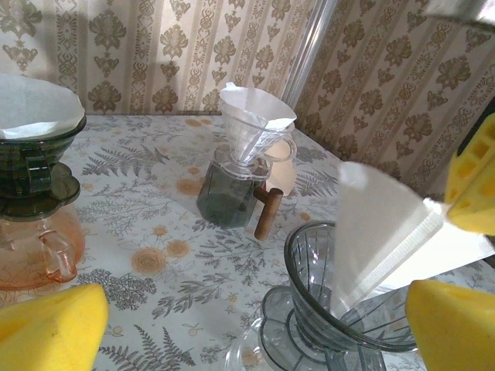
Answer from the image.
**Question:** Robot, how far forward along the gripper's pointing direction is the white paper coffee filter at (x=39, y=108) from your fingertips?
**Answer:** 19.5 cm

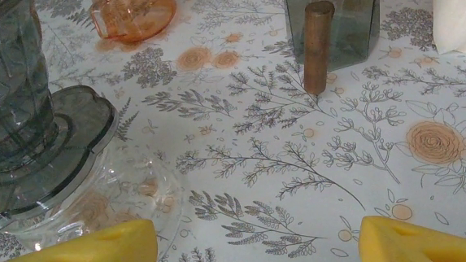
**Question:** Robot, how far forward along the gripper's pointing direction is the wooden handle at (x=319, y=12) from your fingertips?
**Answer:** 16.5 cm

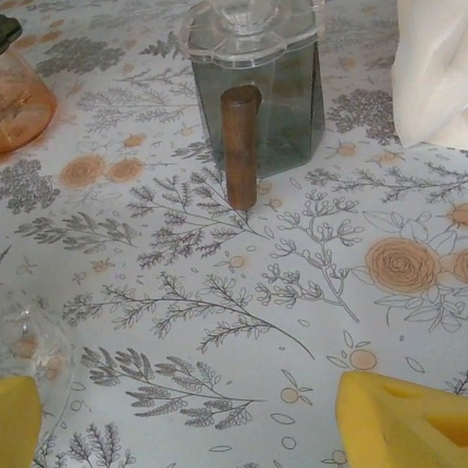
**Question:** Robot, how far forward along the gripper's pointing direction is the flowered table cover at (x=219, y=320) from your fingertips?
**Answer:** 13.7 cm

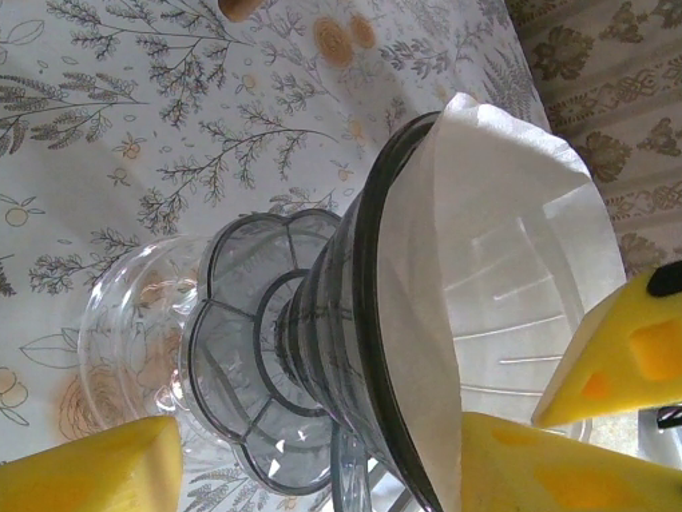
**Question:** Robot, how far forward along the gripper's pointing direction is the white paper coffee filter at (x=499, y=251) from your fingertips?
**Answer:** 7.7 cm

